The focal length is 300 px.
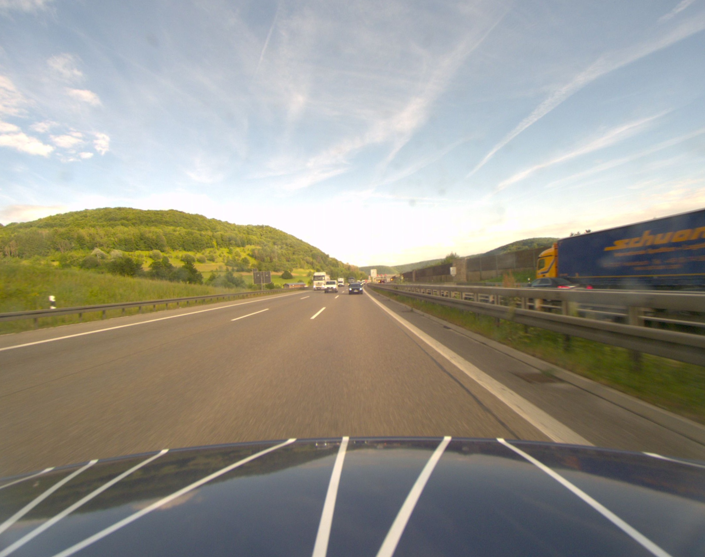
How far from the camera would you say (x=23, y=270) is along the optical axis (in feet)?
61.7

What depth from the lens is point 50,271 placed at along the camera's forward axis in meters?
20.4

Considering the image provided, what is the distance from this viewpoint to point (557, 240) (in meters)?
49.3

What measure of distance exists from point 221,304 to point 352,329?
18.3 m

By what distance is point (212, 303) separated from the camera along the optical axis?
85.3 feet

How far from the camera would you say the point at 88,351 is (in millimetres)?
7773

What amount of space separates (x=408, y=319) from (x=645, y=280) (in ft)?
40.6

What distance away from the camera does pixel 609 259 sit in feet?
56.7

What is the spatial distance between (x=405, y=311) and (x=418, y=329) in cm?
592

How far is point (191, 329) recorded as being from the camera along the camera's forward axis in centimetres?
1136

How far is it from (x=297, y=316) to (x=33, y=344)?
9.17 metres

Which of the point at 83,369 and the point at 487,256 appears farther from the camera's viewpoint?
the point at 487,256

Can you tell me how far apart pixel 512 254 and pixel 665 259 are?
39.9 m

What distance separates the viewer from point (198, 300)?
91.6 feet

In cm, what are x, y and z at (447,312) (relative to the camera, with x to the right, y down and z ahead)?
(380, 137, 1216)

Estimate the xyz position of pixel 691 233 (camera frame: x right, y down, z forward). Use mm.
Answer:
(14425, -1894, 13225)

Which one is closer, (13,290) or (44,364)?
(44,364)

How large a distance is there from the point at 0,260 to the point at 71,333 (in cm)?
1710

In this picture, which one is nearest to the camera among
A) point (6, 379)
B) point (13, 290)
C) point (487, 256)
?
point (6, 379)

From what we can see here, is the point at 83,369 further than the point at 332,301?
No

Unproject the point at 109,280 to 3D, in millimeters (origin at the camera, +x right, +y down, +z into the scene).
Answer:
(-19468, 199, 23695)

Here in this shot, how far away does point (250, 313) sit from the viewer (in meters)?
17.0

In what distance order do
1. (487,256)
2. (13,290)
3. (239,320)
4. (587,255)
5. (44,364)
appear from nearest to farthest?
(44,364) < (239,320) < (13,290) < (587,255) < (487,256)
